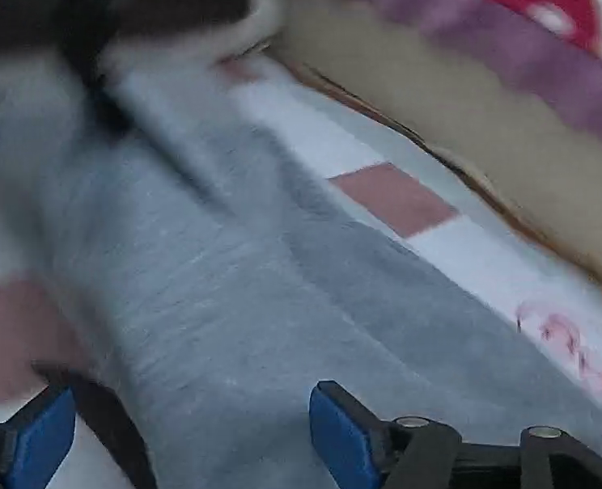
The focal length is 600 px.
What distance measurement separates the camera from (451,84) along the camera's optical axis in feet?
1.207

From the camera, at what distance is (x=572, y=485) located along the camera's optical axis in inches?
3.40

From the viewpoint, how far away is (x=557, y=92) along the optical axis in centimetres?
32.8

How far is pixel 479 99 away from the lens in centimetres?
36.1

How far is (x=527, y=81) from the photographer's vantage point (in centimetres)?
33.7

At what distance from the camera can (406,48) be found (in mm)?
378

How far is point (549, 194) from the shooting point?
35.1cm

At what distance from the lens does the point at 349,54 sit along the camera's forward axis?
405 mm

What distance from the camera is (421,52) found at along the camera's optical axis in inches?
14.66

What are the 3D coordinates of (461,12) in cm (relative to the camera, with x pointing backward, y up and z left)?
(-34.7, 14.0, -10.2)
